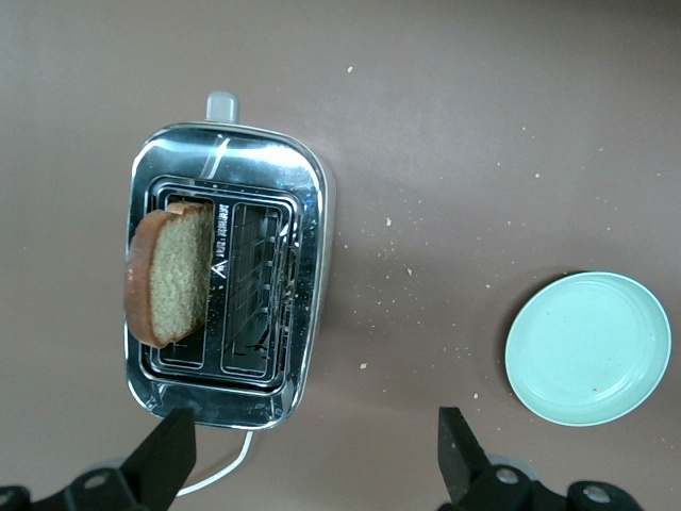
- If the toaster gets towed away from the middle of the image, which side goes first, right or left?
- Left.
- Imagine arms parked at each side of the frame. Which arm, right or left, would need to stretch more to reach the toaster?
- Right.
